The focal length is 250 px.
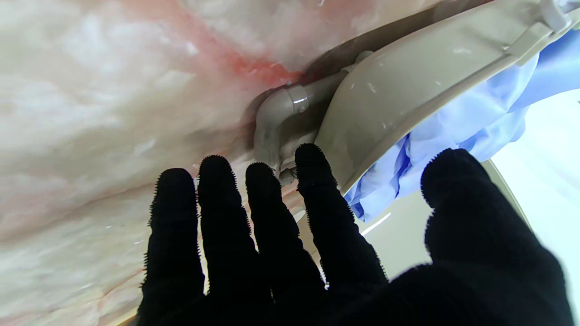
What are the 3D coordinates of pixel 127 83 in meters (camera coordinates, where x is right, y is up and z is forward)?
(-0.065, 0.031, 0.097)

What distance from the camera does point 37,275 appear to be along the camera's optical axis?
17.0cm

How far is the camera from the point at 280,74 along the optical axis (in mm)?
141

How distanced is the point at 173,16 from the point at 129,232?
17.1 centimetres

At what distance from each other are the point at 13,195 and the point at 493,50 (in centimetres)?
22.7

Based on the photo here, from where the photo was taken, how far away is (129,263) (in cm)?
23.9

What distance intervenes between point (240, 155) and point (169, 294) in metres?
0.120

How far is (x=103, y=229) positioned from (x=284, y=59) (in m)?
0.167

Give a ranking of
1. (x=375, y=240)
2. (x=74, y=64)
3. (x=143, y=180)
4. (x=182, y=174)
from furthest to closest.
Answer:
(x=375, y=240) → (x=143, y=180) → (x=182, y=174) → (x=74, y=64)

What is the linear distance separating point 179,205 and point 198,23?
0.072m

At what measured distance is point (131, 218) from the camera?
0.579ft

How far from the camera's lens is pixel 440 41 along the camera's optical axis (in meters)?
0.114

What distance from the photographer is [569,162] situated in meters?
0.597

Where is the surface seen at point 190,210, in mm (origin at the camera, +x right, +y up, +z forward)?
(-42, -20, 103)

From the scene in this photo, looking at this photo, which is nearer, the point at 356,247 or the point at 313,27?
the point at 356,247

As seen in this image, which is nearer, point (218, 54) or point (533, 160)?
point (218, 54)

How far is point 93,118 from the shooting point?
10.1 centimetres

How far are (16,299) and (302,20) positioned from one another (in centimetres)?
27.8

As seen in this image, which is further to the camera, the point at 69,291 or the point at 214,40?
the point at 69,291

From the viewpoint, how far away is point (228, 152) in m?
0.177

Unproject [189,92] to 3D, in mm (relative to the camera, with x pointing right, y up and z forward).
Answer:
(-49, 33, 117)

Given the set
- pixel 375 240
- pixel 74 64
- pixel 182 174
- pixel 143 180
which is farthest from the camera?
pixel 375 240

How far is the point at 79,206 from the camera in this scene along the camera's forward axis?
5.45 inches
